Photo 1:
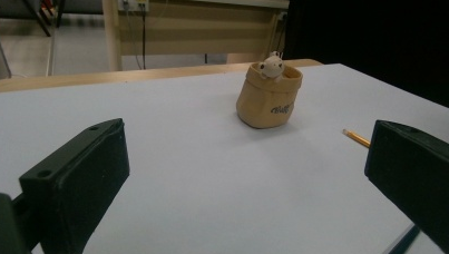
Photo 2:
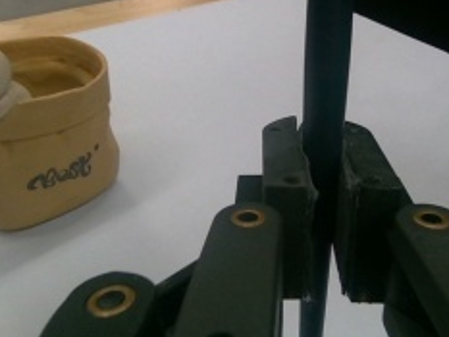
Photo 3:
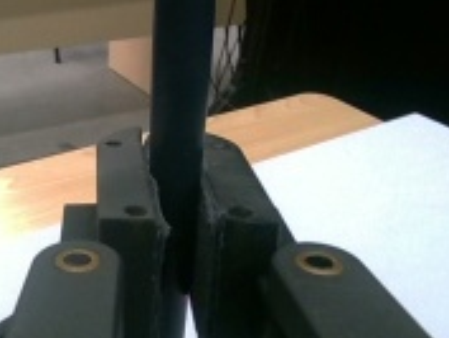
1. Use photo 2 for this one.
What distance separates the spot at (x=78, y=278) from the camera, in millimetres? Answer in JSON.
{"answer_mm": 218}
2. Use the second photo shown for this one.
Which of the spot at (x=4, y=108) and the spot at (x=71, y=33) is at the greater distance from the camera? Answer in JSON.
{"answer": "spot at (x=71, y=33)"}
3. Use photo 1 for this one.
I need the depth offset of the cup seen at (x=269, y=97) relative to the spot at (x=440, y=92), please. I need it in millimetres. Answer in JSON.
{"answer_mm": -521}
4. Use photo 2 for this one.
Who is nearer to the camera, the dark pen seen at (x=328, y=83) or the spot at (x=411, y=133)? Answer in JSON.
{"answer": "dark pen seen at (x=328, y=83)"}
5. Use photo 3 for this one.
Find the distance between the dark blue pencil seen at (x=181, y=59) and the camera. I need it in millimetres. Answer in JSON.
{"answer_mm": 86}
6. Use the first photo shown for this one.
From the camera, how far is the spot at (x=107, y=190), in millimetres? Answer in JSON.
{"answer_mm": 78}
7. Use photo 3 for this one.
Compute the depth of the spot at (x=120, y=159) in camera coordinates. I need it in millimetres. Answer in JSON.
{"answer_mm": 97}
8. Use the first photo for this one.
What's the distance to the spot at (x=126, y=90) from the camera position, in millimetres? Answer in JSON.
{"answer_mm": 385}
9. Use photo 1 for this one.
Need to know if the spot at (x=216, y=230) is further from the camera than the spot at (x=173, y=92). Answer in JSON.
{"answer": false}
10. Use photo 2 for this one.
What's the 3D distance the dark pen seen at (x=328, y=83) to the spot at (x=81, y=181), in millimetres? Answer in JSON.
{"answer_mm": 182}
